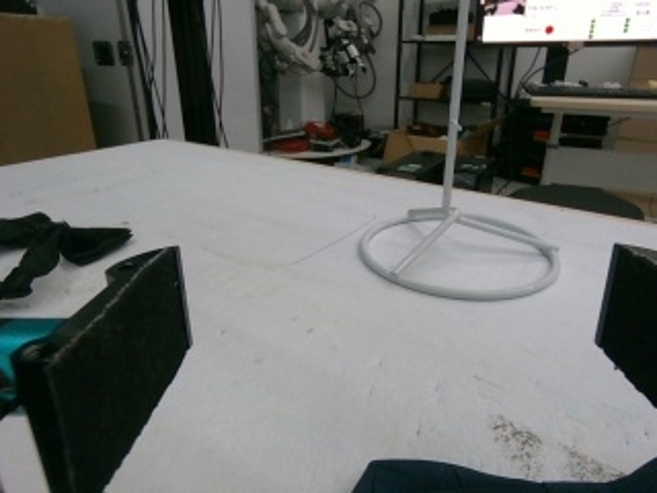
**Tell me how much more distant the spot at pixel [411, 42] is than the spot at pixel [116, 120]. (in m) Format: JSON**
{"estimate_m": 0.67}

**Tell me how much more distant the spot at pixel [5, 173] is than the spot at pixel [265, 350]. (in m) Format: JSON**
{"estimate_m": 0.31}

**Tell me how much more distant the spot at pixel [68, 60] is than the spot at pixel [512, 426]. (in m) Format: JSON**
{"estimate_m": 1.67}

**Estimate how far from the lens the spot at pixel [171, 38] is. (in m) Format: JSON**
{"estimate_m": 1.44}

